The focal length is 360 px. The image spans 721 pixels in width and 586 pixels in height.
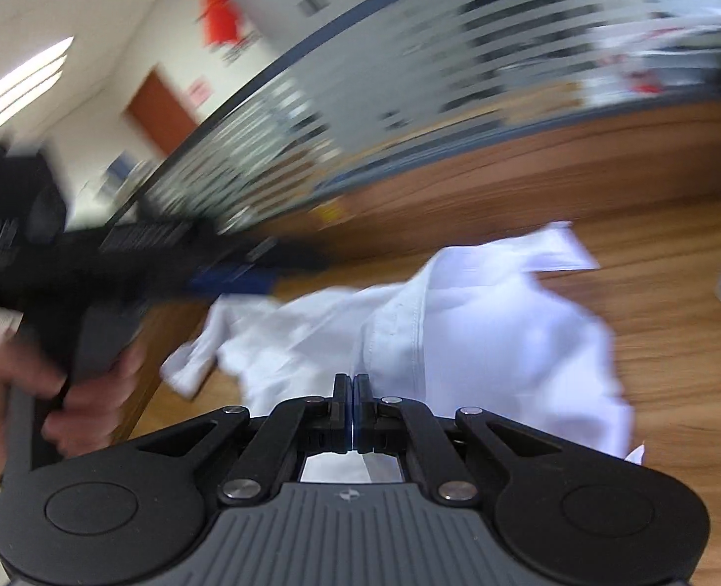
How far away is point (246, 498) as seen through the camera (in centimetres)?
5.2

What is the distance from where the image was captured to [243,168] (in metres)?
0.543

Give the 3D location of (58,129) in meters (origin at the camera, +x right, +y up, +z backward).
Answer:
(-3.391, 1.854, -2.758)

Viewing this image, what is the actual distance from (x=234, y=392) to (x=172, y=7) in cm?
318.7

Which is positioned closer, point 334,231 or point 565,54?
point 565,54

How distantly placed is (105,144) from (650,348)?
4.787m

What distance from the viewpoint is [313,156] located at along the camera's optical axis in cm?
48.7

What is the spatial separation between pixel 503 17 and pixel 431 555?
1.392 feet

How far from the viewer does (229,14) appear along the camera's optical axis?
172.3 cm

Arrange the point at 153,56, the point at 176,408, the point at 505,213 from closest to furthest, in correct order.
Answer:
the point at 505,213 → the point at 176,408 → the point at 153,56

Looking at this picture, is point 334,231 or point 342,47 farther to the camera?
point 334,231

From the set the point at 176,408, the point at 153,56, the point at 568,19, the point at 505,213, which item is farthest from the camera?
the point at 153,56

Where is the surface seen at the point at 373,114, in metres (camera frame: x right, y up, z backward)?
(0.017, 0.220, -0.415)

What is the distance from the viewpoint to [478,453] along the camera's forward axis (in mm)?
71

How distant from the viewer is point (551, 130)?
34.5 cm

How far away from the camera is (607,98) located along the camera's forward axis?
0.296 meters

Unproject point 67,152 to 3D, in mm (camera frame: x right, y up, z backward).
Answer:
(-3263, 1572, -2881)

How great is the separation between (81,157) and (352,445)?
4.591m

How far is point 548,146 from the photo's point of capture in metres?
0.359

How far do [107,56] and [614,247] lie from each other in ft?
13.389

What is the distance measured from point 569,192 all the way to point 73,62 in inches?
147.82

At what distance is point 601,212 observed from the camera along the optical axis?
0.384m
